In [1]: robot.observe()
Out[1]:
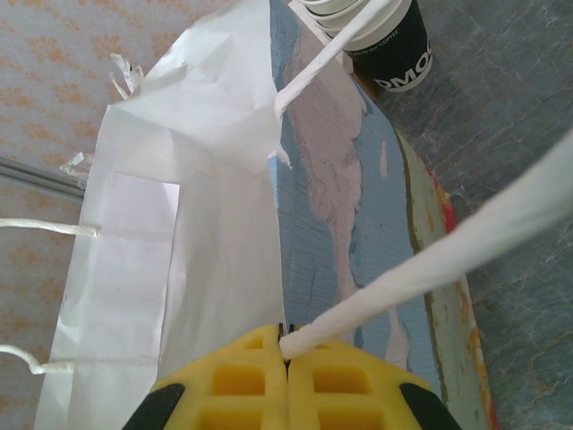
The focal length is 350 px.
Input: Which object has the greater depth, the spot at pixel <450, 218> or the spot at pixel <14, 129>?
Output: The spot at pixel <14, 129>
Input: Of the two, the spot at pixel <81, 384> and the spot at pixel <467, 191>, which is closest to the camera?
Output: The spot at pixel <81, 384>
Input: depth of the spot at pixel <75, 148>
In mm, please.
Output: 775 mm
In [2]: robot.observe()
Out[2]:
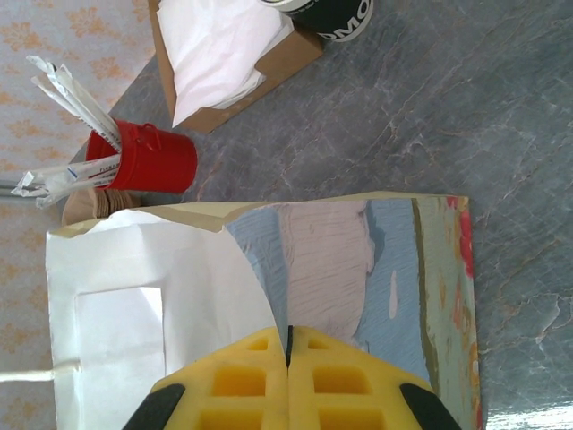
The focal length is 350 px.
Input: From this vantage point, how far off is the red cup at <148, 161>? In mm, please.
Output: 451 mm
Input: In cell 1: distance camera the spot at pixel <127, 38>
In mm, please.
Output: 565 mm
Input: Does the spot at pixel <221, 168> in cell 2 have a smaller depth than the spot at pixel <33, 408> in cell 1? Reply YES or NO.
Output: YES
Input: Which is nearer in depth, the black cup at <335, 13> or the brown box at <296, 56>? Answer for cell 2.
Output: The black cup
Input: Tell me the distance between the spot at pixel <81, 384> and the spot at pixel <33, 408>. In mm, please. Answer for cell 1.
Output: 713 mm
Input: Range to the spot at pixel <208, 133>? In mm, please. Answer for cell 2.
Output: 501 mm
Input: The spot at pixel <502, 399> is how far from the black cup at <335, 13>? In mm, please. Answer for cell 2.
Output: 364 mm
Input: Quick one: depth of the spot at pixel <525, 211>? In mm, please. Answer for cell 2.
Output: 278 mm
